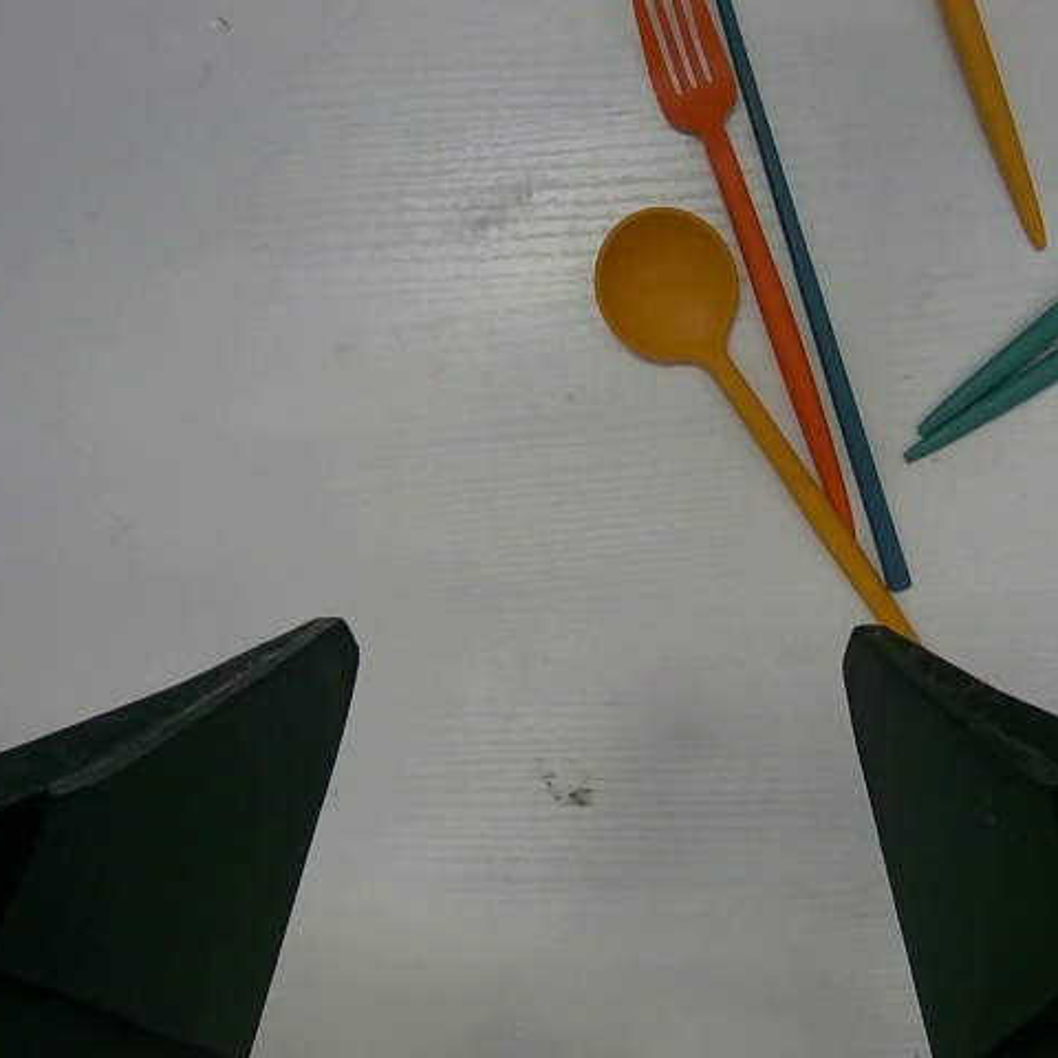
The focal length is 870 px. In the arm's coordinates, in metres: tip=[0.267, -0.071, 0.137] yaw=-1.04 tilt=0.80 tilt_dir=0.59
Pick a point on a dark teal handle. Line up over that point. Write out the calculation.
Dark teal handle: pixel (814, 309)
Spot straight below the gripper: (638, 562)
Offset right in the image: about 0.052 m
Offset up in the image: about 0.077 m
Image right, in the arm's axes = (cos(yaw), sin(yaw)) = (cos(-1.04), sin(-1.04)) = (0.506, -0.862)
Image up, in the arm's axes = (-sin(yaw), cos(yaw)) = (0.862, 0.506)
Move = offset right * image right + offset up * image up = 0.052 * (0.506, -0.862) + 0.077 * (0.862, 0.506) = (0.093, -0.006) m
Target = tip + move = (0.267, -0.071) + (0.093, -0.006) = (0.360, -0.077) m
Distance to move = sqrt(0.093^2 + (-0.006)^2) = 0.093 m
Lined up before moving (within 0.02 m)? 0.093 >= 0.02, so no
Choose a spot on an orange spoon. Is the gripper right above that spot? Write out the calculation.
Orange spoon: pixel (666, 289)
Spot straight below the gripper: (638, 562)
Offset right in the image: about 0.009 m
Offset up in the image: about 0.082 m
Image right, in the arm's axes = (cos(yaw), sin(yaw)) = (cos(-1.04), sin(-1.04)) = (0.506, -0.862)
Image up, in the arm's axes = (-sin(yaw), cos(yaw)) = (0.862, 0.506)
Move = offset right * image right + offset up * image up = 0.009 * (0.506, -0.862) + 0.082 * (0.862, 0.506) = (0.075, 0.034) m
Target = tip + move = (0.267, -0.071) + (0.075, 0.034) = (0.342, -0.037) m
Distance to move = sqrt(0.075^2 + 0.034^2) = 0.082 m
Lined up (within 0.02 m)? 0.082 >= 0.02, so no
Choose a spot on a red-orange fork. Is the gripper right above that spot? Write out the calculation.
Red-orange fork: pixel (695, 67)
Spot straight below the gripper: (638, 562)
Offset right in the image: about 0.016 m
Offset up in the image: about 0.146 m
Image right, in the arm's axes = (cos(yaw), sin(yaw)) = (cos(-1.04), sin(-1.04)) = (0.506, -0.862)
Image up, in the arm's axes = (-sin(yaw), cos(yaw)) = (0.862, 0.506)
Move = offset right * image right + offset up * image up = 0.016 * (0.506, -0.862) + 0.146 * (0.862, 0.506) = (0.134, 0.060) m
Target = tip + move = (0.267, -0.071) + (0.134, 0.060) = (0.401, -0.011) m
Distance to move = sqrt(0.134^2 + 0.060^2) = 0.147 m
Lined up (within 0.02 m)? 0.147 >= 0.02, so no
